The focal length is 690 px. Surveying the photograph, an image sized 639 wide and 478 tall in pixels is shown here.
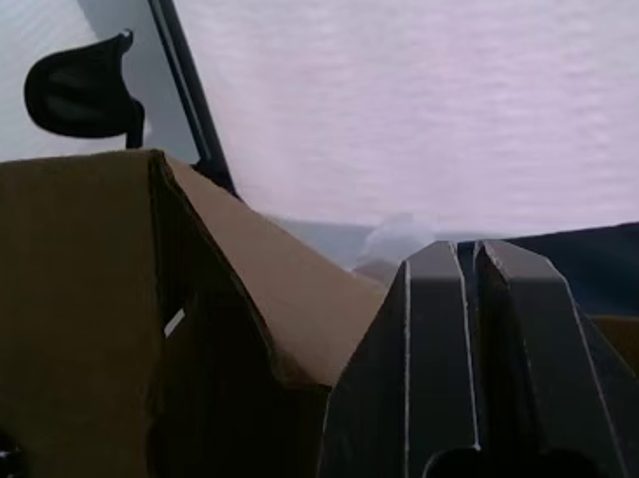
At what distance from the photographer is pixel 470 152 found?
781 mm

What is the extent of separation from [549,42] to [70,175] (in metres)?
0.647

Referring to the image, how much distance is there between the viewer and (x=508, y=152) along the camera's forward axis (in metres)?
0.752

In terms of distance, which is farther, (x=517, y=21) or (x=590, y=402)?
(x=517, y=21)

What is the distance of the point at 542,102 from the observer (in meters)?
0.704

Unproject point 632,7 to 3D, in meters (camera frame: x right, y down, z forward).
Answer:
(0.295, -0.220, 0.606)

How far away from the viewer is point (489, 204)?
2.613 ft

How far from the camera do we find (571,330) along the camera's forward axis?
69 millimetres

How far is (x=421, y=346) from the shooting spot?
6.8cm

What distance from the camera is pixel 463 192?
2.652 ft

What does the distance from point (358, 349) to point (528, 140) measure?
0.710m

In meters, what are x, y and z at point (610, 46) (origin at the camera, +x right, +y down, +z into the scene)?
(0.285, -0.191, 0.635)

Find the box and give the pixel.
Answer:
(28, 346)

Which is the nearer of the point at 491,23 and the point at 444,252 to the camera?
the point at 444,252

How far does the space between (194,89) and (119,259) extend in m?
0.860

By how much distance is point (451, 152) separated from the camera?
31.25 inches

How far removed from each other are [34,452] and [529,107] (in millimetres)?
657
